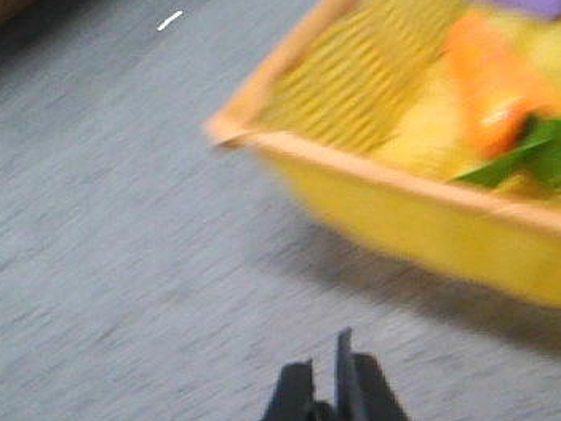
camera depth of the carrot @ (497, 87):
0.360m
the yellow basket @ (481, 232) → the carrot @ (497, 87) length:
0.110m
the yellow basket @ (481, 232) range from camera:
0.276m
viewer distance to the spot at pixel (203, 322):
0.332m
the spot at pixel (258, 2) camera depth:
0.528m
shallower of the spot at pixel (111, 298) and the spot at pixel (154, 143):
The spot at pixel (111, 298)
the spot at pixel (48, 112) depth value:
0.444m
